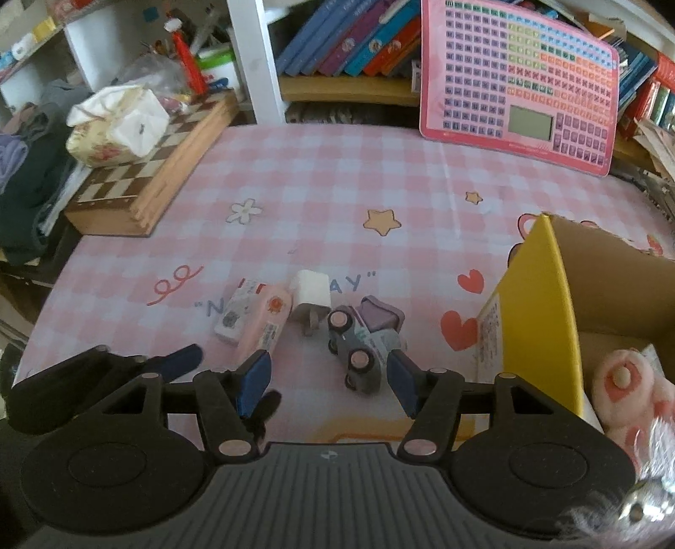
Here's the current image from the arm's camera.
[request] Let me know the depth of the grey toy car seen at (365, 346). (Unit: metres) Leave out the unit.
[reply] 0.183
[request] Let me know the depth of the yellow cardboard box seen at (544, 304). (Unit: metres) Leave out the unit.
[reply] 0.122
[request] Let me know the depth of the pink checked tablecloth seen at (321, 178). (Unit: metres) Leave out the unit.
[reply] 0.335
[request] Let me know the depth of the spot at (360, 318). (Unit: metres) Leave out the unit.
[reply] 0.198
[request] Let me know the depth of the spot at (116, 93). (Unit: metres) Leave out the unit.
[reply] 0.286
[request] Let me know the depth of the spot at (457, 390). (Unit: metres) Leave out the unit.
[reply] 0.081
